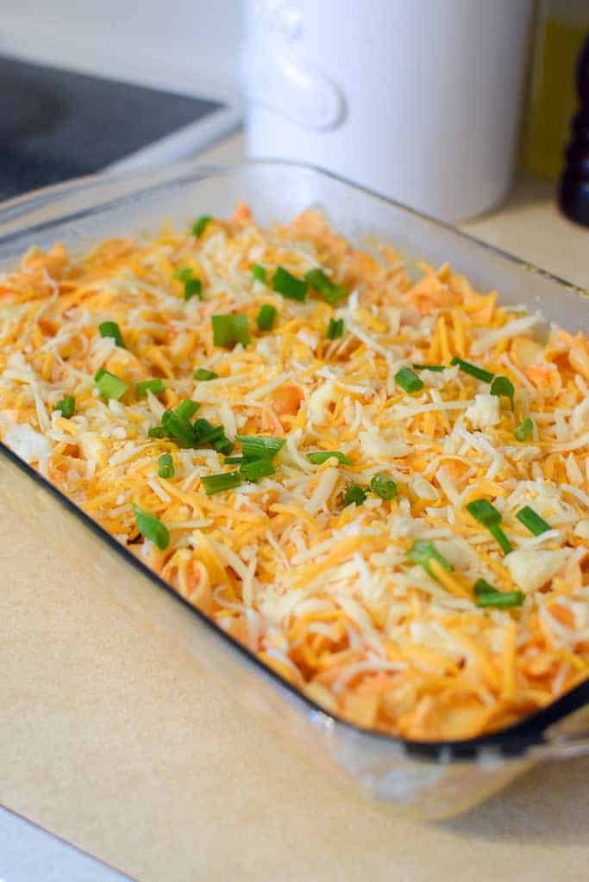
the chopped green onion @ (489,520) camera range (inches):
21
